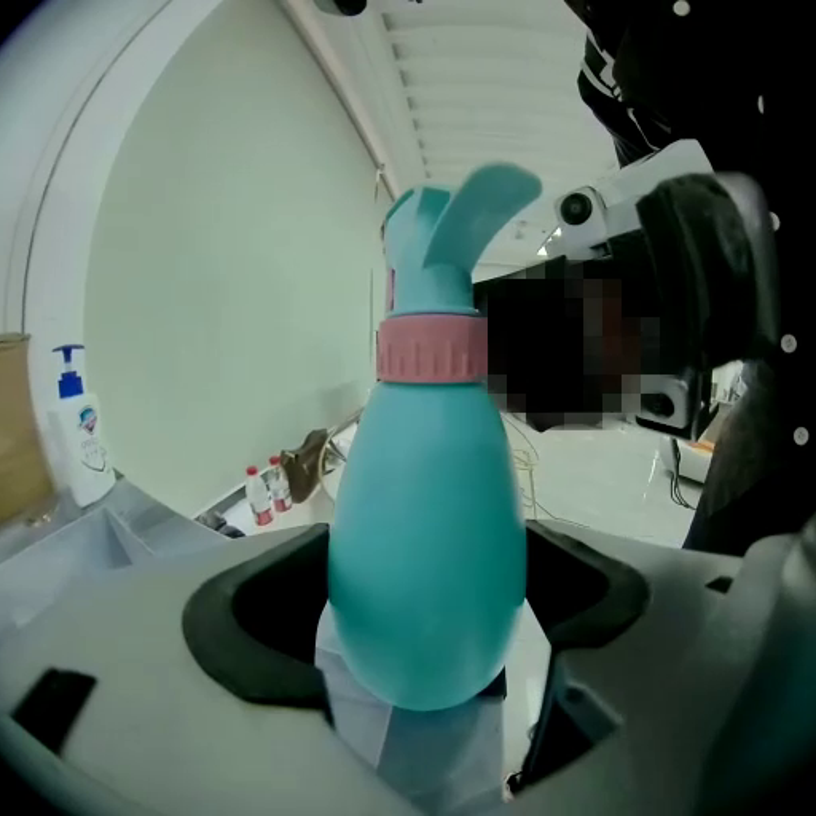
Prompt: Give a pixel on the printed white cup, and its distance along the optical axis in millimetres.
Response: I don't see a printed white cup.

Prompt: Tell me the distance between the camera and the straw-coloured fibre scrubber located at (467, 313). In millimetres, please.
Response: I can't spot any straw-coloured fibre scrubber.

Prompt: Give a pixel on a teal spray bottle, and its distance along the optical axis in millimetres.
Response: (427, 541), 70 mm

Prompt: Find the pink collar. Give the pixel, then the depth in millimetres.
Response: (431, 348), 75 mm

